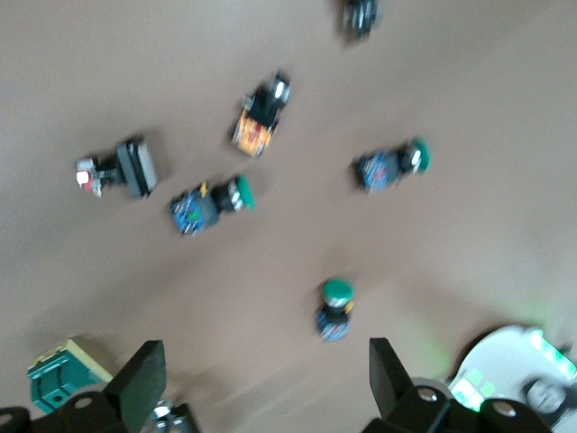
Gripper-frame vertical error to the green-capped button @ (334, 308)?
Down: 8.5 centimetres

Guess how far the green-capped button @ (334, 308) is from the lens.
43.8 centimetres

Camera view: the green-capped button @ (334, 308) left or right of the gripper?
Right

